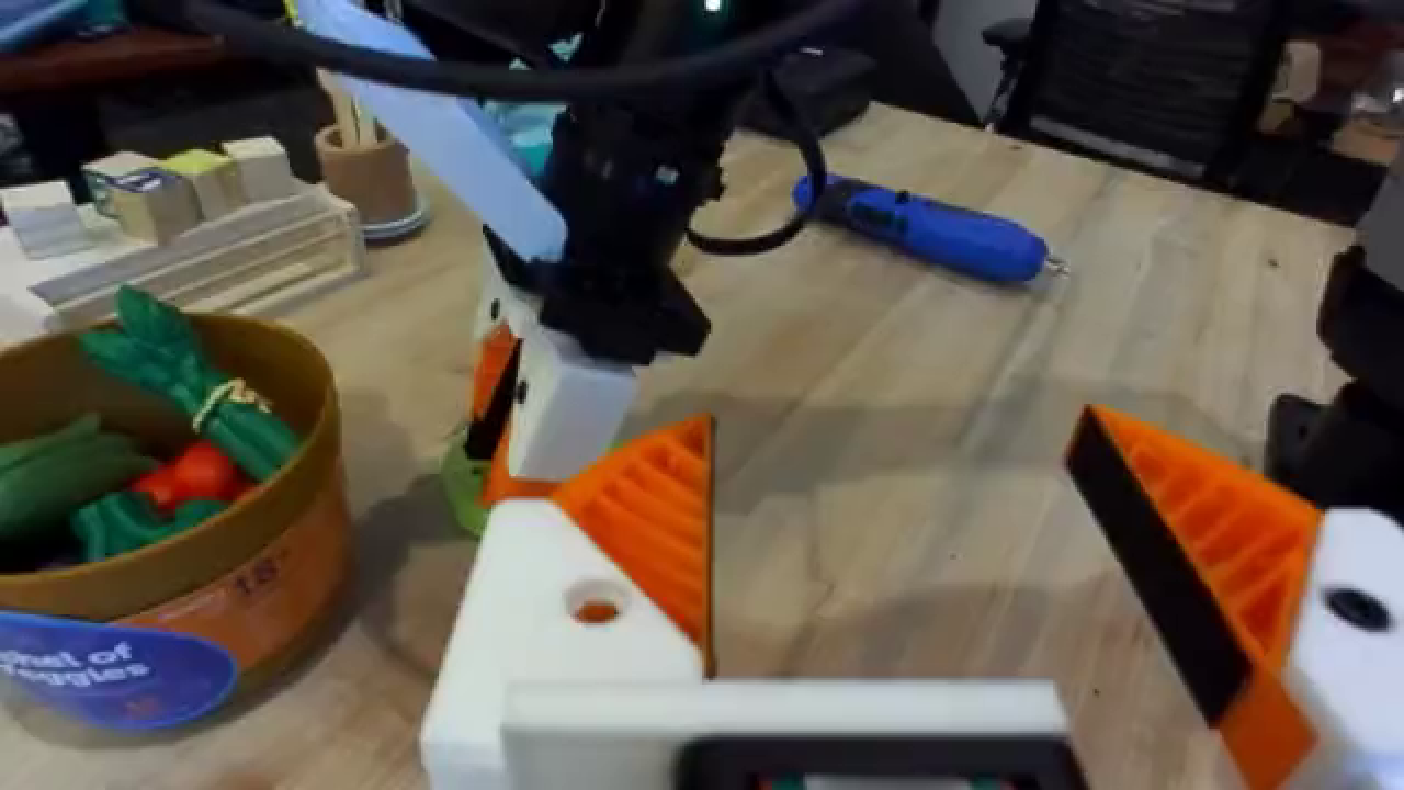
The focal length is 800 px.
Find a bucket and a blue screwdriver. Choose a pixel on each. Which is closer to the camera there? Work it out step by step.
Bucket: at (154, 633), depth: about 24.5 cm
Blue screwdriver: at (972, 242), depth: about 59.8 cm
Compare the depths: 24.5 < 59.8
Closer: bucket
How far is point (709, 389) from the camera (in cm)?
47.7
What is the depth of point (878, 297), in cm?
58.3
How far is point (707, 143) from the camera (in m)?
0.271
